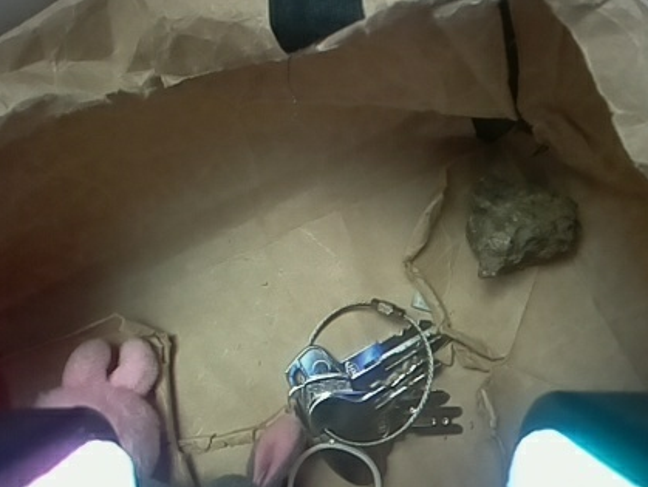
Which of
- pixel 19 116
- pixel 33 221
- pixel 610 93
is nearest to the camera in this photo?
pixel 610 93

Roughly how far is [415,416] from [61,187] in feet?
0.453

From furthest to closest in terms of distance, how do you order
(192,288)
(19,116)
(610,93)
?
(192,288) → (19,116) → (610,93)

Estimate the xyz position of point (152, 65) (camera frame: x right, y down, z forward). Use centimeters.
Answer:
(-4.1, -4.2, 12.0)

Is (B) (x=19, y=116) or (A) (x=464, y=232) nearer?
(B) (x=19, y=116)

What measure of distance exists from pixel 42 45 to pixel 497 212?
0.132m

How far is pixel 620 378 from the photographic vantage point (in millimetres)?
169

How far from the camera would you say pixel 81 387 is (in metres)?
0.159

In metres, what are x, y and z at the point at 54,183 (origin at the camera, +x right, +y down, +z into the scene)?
(-0.085, -0.019, 0.156)

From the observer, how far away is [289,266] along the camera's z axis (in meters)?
0.191

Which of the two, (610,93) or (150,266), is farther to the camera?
(150,266)

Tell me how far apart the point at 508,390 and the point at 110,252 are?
151mm

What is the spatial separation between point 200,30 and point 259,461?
118 mm

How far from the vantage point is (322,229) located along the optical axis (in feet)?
0.633

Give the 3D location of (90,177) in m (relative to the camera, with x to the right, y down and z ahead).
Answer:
(-0.076, -0.022, 0.164)

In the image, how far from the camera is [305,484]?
0.170 metres

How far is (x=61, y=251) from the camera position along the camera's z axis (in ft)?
0.591

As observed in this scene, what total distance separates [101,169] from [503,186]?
0.429ft

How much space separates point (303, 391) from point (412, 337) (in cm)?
4.2

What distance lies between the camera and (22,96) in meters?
0.110

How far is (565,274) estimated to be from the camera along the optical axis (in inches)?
7.06

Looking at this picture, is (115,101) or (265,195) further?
(265,195)

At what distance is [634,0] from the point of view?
78 mm
